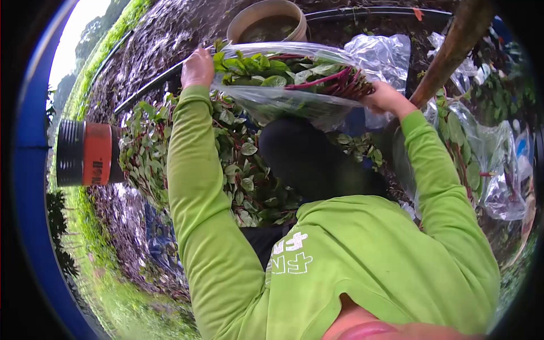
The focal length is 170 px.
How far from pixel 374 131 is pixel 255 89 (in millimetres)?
626

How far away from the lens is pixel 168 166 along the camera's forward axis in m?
0.235

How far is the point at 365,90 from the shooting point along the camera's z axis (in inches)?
13.59

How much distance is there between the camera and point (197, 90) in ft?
0.888

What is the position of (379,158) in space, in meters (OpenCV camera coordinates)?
(0.461, -0.045, 0.727)

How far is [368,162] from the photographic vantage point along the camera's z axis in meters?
0.760

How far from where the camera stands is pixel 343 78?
0.331 m

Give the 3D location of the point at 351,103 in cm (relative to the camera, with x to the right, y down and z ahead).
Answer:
(17.5, -16.2, 38.9)

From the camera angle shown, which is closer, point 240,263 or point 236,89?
point 240,263

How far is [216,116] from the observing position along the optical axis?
31.14 inches

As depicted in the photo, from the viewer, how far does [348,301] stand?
0.124m

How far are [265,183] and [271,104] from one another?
390 millimetres

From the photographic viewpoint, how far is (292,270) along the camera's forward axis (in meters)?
0.215

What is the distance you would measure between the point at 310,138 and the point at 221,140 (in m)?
0.414

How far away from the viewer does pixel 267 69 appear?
40.8cm

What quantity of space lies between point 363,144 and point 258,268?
73.0 cm

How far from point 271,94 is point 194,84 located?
0.171m

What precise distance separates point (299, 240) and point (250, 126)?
718mm

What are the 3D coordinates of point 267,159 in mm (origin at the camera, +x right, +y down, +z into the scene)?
(-40, -22, 478)
